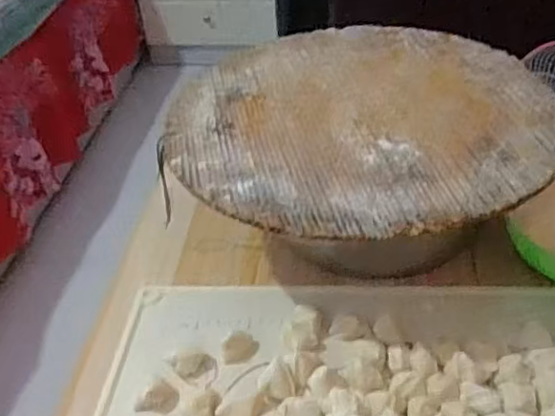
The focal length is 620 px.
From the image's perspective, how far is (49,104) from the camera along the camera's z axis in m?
1.519

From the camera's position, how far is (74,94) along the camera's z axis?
1.674m

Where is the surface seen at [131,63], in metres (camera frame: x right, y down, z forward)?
(-0.485, -0.480, 2.158)

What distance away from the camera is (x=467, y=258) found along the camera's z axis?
59.0 cm

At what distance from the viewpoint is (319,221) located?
45.9 centimetres

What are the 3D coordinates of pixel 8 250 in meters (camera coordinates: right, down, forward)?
(-0.572, 0.093, 1.365)

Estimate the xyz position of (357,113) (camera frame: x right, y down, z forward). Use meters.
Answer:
(0.074, -0.086, 0.573)

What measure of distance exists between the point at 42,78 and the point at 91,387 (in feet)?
3.711

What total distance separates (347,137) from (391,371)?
0.663ft

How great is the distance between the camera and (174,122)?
595 millimetres

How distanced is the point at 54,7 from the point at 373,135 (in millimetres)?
1231

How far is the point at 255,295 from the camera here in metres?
0.586

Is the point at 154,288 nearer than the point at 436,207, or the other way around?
the point at 436,207

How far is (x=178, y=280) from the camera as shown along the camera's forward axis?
0.611 m

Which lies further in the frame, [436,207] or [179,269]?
[179,269]

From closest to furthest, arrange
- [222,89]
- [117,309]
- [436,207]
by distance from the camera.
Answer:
[436,207] < [117,309] < [222,89]

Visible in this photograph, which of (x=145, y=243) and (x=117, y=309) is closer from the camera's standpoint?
(x=117, y=309)

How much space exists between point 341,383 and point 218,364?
10.7 cm

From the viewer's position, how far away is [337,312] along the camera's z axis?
0.553 m

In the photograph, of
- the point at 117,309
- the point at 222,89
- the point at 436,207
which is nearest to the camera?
the point at 436,207

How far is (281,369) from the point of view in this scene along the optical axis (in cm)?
49.0

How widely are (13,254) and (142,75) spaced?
98.1 centimetres

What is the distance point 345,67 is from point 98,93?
125.0cm
